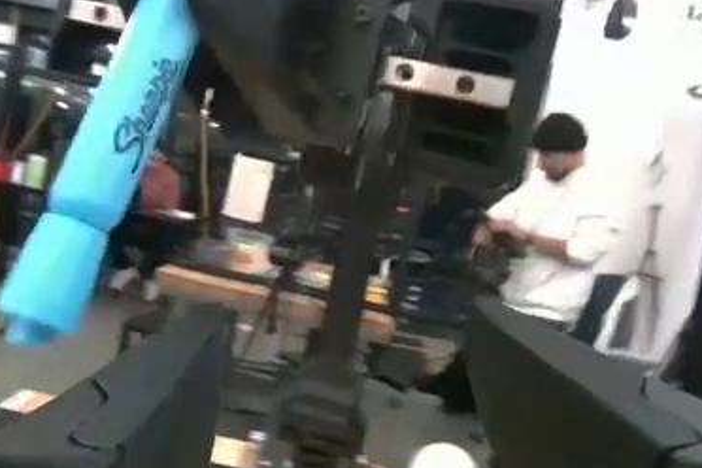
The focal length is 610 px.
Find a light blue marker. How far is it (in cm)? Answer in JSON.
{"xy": [46, 293], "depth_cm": 12.2}
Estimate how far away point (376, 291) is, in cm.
221.7
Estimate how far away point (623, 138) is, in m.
3.812
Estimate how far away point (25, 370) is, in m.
3.041
